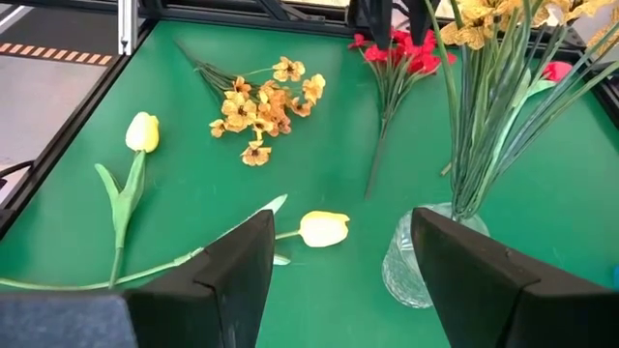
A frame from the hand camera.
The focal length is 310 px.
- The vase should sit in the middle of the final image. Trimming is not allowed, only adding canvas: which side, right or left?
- right
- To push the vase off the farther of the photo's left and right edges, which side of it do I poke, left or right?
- right
